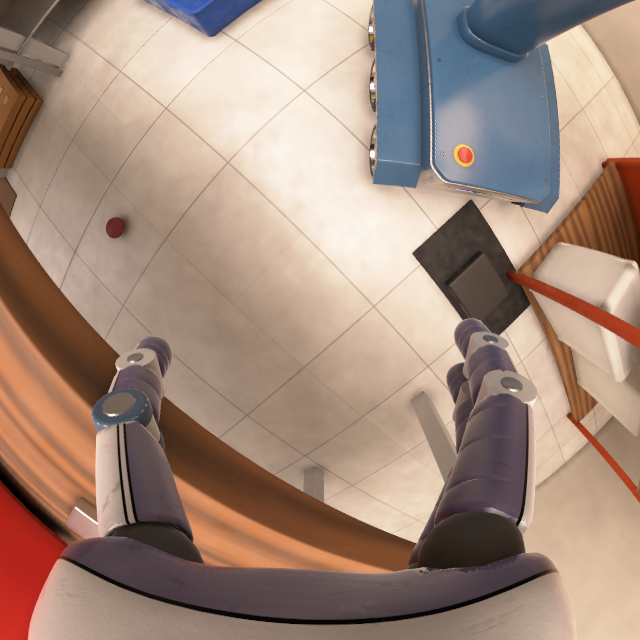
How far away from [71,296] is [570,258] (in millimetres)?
1717

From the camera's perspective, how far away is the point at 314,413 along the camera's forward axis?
100.2 centimetres

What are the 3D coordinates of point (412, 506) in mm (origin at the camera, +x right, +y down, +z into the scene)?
(489, 985, 1254)

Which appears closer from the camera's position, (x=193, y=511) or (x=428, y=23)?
(x=193, y=511)

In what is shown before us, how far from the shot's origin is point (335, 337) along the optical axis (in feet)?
2.933

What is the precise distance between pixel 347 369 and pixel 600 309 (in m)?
0.761

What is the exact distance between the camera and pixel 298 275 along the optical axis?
2.701 ft

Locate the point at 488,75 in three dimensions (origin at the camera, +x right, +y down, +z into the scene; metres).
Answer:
(0.361, -0.523, 0.384)

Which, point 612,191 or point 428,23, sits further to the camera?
point 612,191

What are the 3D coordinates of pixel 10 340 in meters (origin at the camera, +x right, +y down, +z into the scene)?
(-0.152, 0.010, 0.083)

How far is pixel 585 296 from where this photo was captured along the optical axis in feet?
1.681

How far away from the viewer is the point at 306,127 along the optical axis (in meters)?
0.670

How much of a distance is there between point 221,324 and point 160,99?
0.763m

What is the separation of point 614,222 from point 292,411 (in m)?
1.462

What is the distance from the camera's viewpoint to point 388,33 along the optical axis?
0.408 meters

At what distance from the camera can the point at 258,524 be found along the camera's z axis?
121mm

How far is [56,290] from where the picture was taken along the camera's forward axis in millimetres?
112

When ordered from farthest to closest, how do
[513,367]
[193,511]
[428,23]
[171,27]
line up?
[171,27] → [428,23] → [193,511] → [513,367]

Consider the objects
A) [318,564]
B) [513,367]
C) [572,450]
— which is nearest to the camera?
[513,367]

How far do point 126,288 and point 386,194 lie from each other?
882mm

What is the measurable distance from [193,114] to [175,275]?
0.502 m

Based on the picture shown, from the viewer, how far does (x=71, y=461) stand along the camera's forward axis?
112 millimetres
